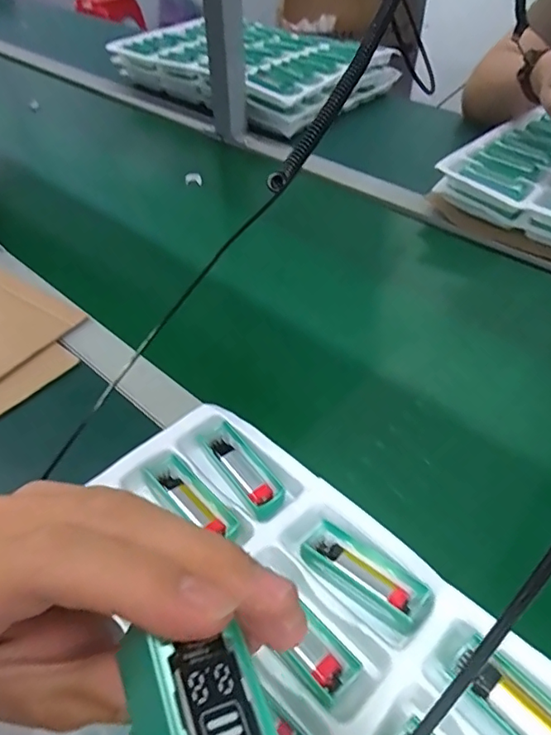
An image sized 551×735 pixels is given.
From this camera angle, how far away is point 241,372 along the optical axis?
2.100 ft

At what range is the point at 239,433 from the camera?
0.406 metres

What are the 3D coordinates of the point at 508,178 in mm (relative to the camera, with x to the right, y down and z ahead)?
(276, -224, 619)

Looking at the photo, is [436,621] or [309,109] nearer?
[436,621]

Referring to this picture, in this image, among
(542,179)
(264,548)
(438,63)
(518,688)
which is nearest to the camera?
(518,688)

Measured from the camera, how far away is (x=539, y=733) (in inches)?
10.69

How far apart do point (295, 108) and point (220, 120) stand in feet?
0.408

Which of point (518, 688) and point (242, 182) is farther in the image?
point (242, 182)

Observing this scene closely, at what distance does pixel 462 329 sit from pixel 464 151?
0.229 metres

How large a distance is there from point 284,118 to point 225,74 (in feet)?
0.348

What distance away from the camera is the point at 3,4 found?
5.105 ft

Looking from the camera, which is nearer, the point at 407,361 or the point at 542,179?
the point at 542,179

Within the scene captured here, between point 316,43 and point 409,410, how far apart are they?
0.781 meters

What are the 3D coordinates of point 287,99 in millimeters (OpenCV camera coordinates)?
(18, -408, 798)

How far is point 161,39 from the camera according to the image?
102.7 centimetres

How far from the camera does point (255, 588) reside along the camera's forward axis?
12.6 cm

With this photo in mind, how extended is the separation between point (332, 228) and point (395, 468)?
450mm

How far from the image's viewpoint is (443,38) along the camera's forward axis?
1437 millimetres

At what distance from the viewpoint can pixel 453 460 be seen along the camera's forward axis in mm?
412

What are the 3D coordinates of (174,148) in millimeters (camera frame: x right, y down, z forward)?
(-240, -522, 1247)

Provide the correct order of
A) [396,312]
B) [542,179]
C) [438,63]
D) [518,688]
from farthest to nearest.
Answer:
[438,63]
[396,312]
[542,179]
[518,688]

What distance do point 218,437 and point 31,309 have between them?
35.3 centimetres

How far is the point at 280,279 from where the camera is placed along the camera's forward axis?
78.2 centimetres
